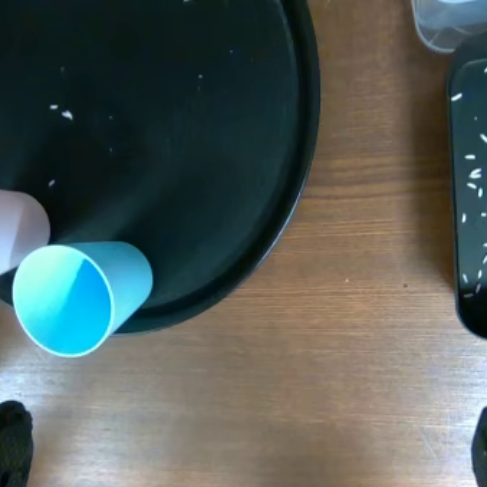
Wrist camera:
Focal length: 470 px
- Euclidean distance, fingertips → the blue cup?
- 30.7 centimeters
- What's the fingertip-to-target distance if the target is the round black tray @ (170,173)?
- 29.2 centimeters
